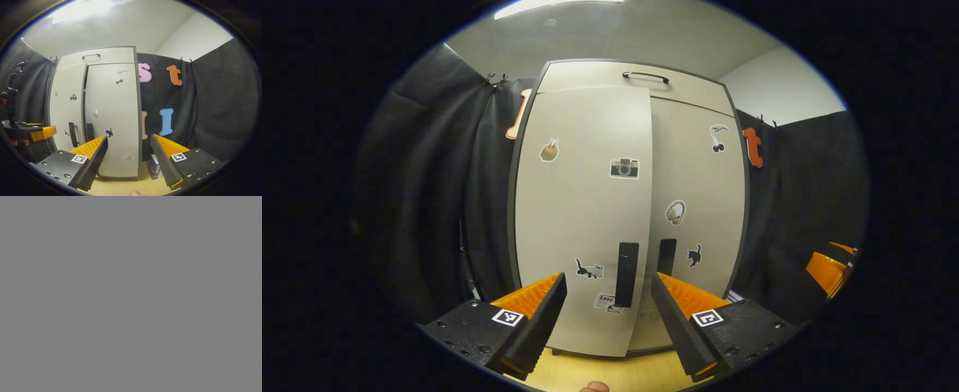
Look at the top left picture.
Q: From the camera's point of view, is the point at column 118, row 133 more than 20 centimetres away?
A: yep
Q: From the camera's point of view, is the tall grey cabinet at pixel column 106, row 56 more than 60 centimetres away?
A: nope
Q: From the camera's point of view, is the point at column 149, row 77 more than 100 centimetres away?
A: nope
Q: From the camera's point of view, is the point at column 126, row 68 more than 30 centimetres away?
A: yep
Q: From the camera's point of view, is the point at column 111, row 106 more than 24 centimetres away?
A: yep
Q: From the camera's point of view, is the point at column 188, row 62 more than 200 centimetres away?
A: nope
